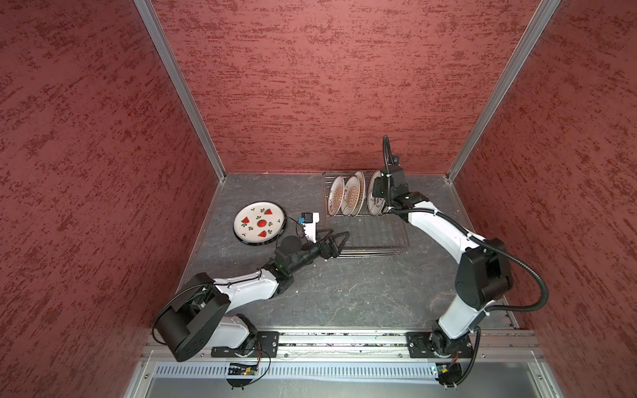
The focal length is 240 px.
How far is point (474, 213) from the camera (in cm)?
110.8
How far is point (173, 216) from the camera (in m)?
0.880
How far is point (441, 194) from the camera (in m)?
1.192
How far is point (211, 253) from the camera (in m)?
0.958
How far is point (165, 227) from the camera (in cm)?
83.9
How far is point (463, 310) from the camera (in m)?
0.562
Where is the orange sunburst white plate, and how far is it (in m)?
(335, 197), 1.093 m
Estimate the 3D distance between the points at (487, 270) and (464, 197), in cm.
81.3
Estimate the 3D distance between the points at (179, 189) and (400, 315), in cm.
93.2
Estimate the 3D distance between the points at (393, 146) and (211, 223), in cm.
90.2
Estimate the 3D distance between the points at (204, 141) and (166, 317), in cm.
84.8
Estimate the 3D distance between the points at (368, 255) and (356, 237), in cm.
9.9
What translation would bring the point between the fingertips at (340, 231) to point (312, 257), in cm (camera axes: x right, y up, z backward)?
-8.7, -6.6, 7.7
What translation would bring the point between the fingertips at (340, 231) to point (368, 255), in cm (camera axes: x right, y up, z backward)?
12.1, -11.8, -15.2
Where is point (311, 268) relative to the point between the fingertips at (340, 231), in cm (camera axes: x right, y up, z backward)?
-10.2, -16.0, -13.2
